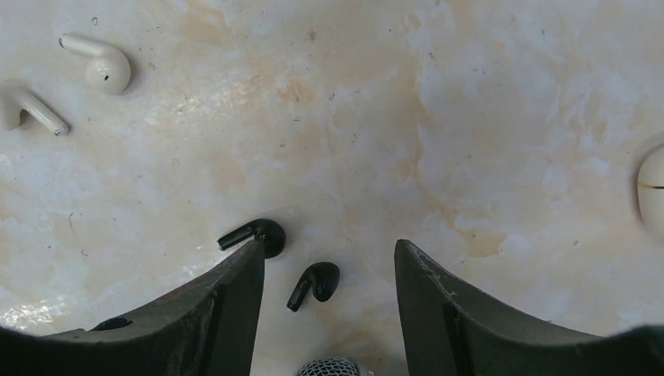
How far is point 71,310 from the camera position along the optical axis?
18.8cm

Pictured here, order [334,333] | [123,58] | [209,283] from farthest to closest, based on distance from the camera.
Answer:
[334,333]
[123,58]
[209,283]

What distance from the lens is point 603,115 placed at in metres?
0.178

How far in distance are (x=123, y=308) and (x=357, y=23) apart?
0.565 feet

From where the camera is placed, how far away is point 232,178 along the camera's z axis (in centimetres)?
17.9

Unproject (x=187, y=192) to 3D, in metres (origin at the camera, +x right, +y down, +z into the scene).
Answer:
(-0.066, 0.002, 0.180)

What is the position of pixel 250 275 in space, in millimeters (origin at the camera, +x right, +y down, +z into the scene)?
(-25, 27, 122)

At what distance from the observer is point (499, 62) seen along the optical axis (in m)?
0.173

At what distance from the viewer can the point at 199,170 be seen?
0.178 metres

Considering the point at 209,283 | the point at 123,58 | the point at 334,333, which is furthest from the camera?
the point at 334,333

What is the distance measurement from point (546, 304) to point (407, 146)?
10.9cm

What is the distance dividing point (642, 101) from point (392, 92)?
11.8cm

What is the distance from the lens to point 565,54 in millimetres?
173

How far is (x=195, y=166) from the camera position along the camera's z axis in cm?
17.8

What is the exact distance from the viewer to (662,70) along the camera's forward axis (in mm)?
175

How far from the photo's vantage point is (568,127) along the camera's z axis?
179 millimetres

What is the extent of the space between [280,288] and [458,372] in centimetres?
12.8

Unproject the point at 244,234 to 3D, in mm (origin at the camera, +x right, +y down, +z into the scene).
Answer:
(-40, 21, 180)

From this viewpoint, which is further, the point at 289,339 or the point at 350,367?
the point at 289,339

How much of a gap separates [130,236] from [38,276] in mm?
49

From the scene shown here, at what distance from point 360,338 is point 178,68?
0.153m

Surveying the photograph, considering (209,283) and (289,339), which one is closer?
(209,283)
